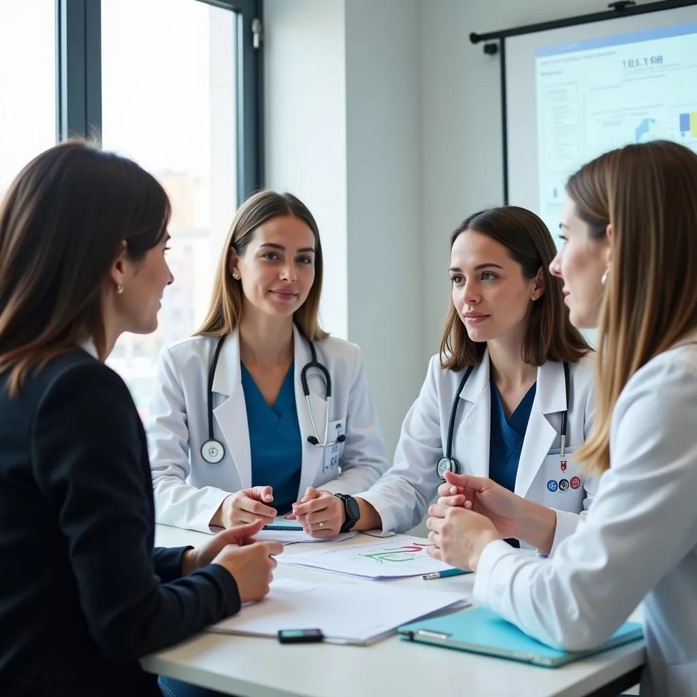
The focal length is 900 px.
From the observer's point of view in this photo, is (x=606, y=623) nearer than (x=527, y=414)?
Yes

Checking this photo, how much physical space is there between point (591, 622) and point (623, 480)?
175 mm

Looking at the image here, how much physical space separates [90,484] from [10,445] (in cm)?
13

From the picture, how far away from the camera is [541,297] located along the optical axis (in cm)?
217

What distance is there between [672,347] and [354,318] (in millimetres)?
2284

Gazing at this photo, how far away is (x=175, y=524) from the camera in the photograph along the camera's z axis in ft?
6.47

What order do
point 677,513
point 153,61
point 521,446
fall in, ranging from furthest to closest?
point 153,61 → point 521,446 → point 677,513

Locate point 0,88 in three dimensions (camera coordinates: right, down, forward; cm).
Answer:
(-103, -77, 269)

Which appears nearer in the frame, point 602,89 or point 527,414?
point 527,414

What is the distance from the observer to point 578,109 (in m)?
3.31

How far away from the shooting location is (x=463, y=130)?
3613mm

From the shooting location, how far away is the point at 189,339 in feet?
7.79

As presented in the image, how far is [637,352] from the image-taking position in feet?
3.96

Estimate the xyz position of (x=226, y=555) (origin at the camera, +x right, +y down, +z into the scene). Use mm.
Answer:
(-184, 311, 1363)

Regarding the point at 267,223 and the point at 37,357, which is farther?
the point at 267,223

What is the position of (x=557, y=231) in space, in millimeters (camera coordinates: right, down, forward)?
(765, -428, 3320)

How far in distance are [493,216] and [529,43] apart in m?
1.53

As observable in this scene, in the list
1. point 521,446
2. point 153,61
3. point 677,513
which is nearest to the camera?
point 677,513

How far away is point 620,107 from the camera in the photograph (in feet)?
10.6

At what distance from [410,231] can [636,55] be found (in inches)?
42.1

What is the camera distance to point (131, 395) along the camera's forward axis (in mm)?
1203

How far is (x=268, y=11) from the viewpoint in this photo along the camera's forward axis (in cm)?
356

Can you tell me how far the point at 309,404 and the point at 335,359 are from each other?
0.18 m
